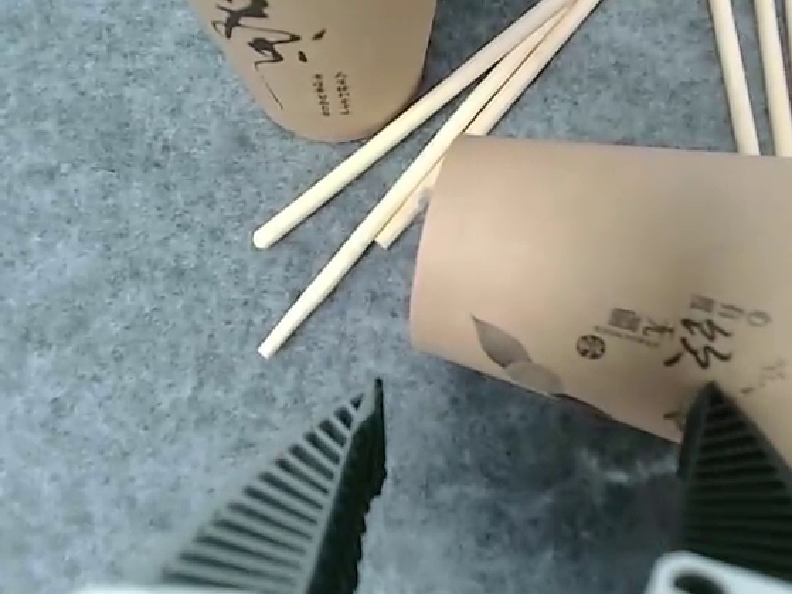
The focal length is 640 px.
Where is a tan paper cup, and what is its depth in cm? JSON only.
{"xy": [615, 278], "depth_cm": 11.7}
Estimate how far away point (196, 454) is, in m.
0.159
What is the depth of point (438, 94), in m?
0.180
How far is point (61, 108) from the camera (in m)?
0.176
